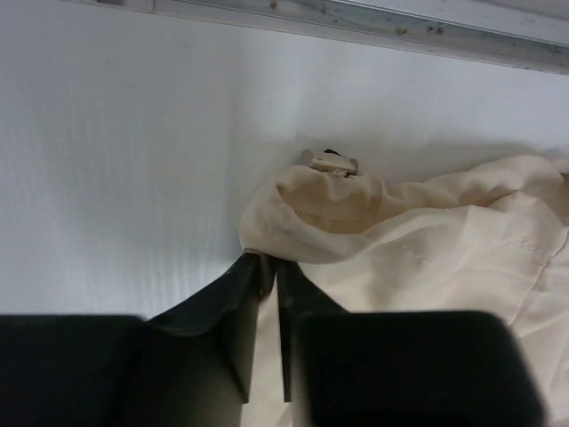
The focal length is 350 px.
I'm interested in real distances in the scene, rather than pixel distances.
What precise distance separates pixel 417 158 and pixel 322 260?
6.5 cm

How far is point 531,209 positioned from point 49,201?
0.21 metres

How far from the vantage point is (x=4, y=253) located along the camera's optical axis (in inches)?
5.19

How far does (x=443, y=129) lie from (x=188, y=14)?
113 mm

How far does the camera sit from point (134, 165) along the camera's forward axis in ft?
0.42

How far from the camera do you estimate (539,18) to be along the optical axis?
6.20 inches

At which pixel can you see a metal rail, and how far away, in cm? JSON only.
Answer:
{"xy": [356, 20], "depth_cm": 14.3}

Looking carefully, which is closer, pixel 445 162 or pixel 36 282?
pixel 36 282

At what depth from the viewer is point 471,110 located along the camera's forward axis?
0.15 metres

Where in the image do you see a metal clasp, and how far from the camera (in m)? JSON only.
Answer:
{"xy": [328, 162], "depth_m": 0.142}

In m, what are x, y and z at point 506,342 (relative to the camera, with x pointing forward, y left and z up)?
(0.033, -0.021, -0.012)

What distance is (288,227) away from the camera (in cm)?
13.5

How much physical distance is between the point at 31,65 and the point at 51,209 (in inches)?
1.96

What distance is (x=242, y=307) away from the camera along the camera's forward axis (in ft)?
0.28

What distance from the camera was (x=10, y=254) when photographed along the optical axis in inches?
5.21

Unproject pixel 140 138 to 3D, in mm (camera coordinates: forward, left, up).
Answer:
(126, 53, 29)

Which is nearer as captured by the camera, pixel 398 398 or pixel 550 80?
pixel 398 398

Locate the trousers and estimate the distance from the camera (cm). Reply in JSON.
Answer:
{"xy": [419, 240], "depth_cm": 15.1}

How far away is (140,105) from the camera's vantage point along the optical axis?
0.399ft

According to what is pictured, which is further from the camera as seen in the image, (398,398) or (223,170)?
(223,170)
